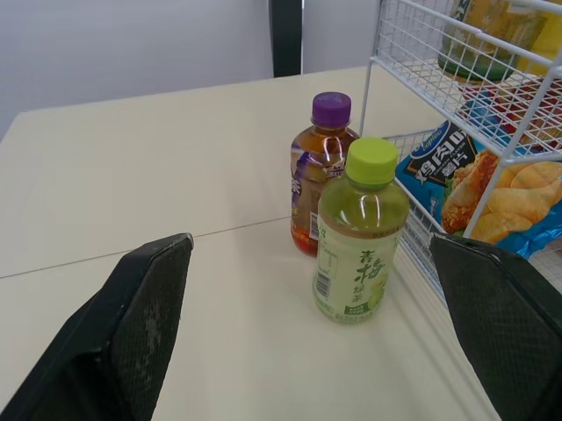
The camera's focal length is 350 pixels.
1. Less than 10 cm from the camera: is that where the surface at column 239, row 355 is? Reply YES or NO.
NO.
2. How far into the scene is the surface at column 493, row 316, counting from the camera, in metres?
0.073 m or so.
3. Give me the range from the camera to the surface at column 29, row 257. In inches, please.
About 14.0 in.
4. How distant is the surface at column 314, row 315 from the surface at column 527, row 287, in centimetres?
Somewhere around 24.2 cm.
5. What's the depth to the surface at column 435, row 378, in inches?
9.9 in, roughly.
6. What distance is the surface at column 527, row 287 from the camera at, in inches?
It's roughly 2.6 in from the lens.
